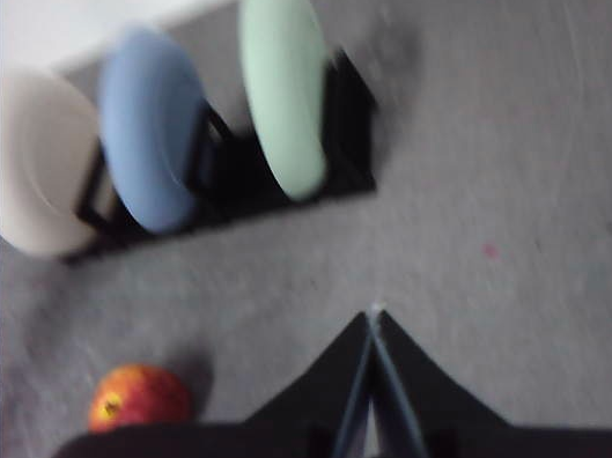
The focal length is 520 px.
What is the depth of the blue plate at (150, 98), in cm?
44.7
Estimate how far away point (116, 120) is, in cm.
39.9
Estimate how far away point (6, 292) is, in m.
0.65
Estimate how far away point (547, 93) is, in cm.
45.4
